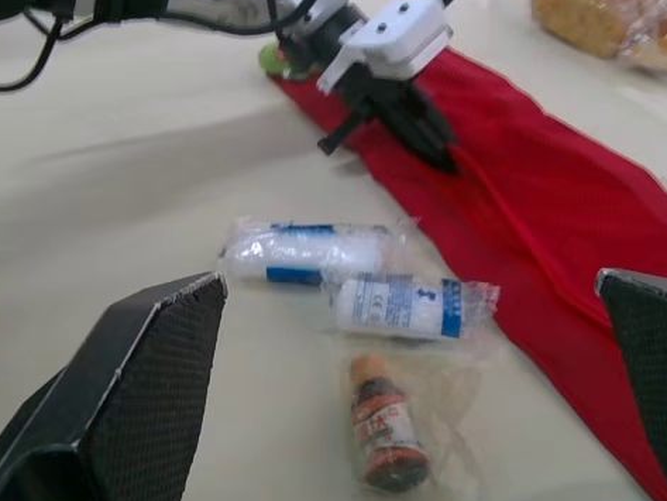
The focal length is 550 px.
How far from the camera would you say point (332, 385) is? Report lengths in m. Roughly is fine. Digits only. 0.27
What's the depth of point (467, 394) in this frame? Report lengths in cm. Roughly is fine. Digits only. 27
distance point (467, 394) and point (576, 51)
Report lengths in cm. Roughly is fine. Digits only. 47
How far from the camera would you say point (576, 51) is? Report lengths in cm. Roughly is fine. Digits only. 59
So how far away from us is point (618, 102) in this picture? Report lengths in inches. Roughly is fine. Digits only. 20
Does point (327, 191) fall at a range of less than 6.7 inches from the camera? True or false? False.
